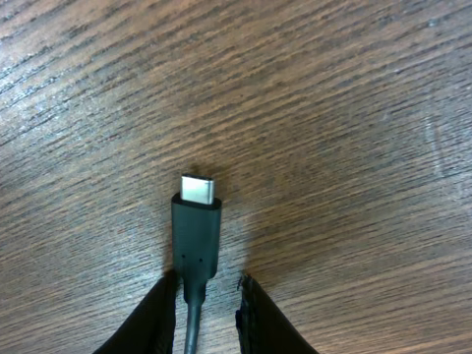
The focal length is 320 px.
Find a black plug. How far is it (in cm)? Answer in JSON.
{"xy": [197, 206], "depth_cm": 7.7}
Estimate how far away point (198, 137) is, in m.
0.075
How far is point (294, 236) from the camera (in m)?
0.086
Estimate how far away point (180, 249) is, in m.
0.083
